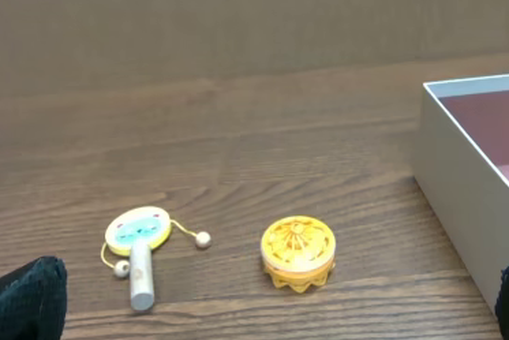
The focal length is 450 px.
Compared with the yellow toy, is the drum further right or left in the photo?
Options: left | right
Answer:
left
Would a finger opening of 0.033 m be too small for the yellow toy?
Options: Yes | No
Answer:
Yes
